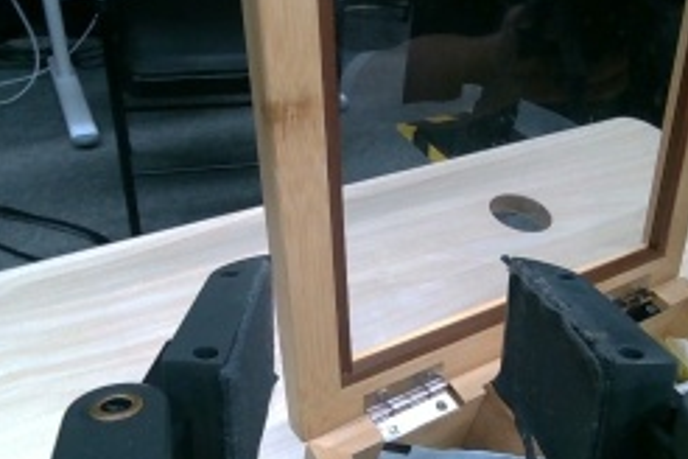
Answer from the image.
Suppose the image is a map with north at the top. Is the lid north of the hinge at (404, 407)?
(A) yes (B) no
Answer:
(A)
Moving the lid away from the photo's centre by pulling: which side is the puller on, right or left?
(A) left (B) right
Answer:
(B)
